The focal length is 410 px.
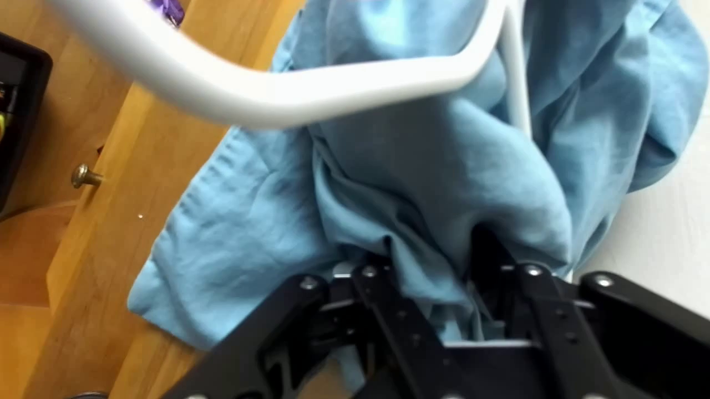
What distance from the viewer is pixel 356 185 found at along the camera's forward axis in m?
0.124

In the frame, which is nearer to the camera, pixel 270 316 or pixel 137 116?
pixel 270 316

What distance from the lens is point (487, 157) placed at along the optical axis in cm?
10.7

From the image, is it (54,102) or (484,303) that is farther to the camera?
(54,102)

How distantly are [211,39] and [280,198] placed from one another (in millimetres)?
78

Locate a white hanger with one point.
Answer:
[288,97]

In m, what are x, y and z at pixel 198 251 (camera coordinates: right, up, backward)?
(-0.055, -0.017, -0.141)

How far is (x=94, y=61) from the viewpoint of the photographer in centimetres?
44.2

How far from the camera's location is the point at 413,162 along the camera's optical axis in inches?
4.40

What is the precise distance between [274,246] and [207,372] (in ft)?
0.189

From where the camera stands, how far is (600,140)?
0.482 feet

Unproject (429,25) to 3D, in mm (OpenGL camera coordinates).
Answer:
(16, 41, -93)

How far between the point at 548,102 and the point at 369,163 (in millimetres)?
70

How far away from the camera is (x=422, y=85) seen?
0.087 metres

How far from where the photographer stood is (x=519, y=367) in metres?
0.090

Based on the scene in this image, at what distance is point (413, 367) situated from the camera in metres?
0.079

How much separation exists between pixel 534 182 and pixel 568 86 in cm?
4.5

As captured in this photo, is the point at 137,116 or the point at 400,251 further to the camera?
the point at 137,116
